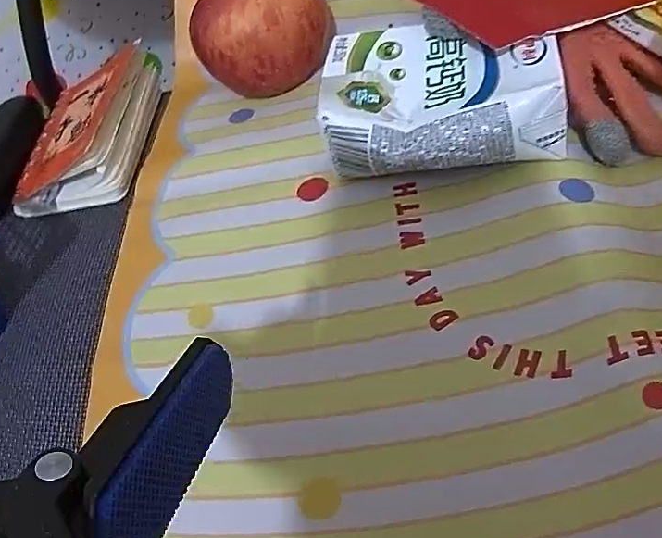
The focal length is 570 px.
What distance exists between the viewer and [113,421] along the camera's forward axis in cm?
9.2

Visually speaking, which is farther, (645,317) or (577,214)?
(577,214)

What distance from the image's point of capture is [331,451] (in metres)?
0.184

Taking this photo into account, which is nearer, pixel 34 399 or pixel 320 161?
pixel 34 399

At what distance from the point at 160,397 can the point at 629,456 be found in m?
0.133

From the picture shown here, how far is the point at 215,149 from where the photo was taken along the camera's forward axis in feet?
0.976

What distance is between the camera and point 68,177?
281 millimetres

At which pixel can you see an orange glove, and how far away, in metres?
(621, 93), 0.224 metres

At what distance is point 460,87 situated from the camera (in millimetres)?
227

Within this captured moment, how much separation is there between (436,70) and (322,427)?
15.7cm

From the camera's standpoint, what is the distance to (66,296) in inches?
10.03

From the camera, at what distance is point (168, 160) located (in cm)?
30.2

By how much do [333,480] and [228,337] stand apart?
7.2 cm

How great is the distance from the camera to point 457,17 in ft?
0.741

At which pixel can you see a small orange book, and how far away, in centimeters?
[89, 134], 28.5 centimeters

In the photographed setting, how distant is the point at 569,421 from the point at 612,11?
198mm

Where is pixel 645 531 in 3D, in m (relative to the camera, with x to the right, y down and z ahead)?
(0.087, 0.082, 0.137)

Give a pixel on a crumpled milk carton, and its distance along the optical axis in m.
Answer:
(441,111), 0.223 m

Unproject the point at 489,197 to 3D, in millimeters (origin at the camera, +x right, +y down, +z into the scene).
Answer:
(64, -29, 224)

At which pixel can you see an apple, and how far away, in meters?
(260, 30), 0.276 meters

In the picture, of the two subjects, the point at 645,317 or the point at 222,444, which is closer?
the point at 645,317
